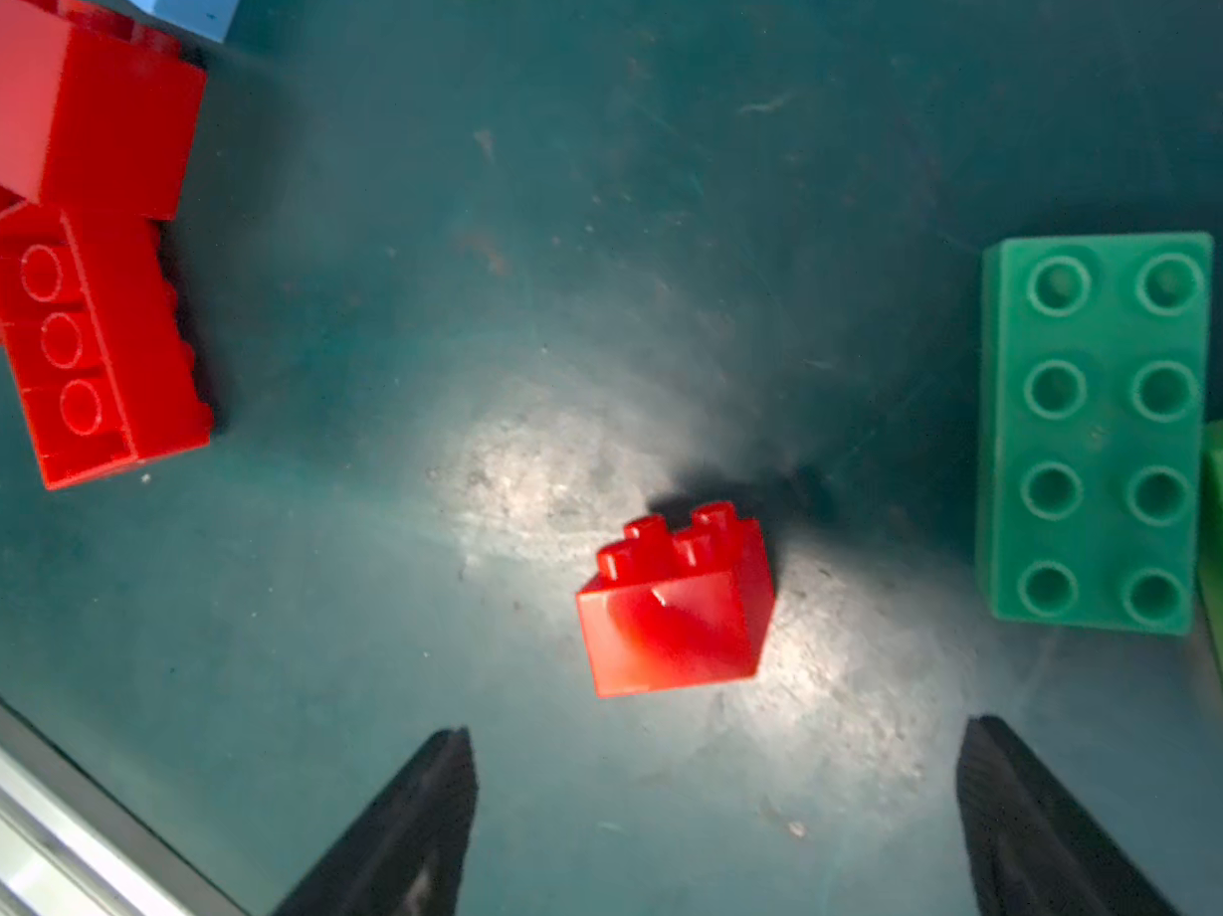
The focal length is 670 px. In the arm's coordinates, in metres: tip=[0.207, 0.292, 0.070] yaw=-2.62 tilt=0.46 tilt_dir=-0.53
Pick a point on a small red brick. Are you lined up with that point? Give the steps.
Small red brick: at (681, 611)
Going straight down, the gripper lands at: (720, 668)
Gap right in the image: about -0.007 m
Gap up in the image: about 0.010 m
Image right, in the arm's axes = (cos(yaw), sin(yaw)) = (cos(-2.62), sin(-2.62)) = (-0.867, -0.498)
Image up, in the arm's axes = (-sin(yaw), cos(yaw)) = (0.498, -0.867)
Move = gap right * image right + gap up * image up = -0.007 * (-0.867, -0.498) + 0.010 * (0.498, -0.867) = (0.011, -0.005) m
Goal = tip + move = (0.207, 0.292) + (0.011, -0.005) = (0.218, 0.287) m
Length of the move = sqrt(0.011^2 + (-0.005)^2) = 0.012 m
Lined up (within 0.02 m)? 0.012 < 0.02, so yes
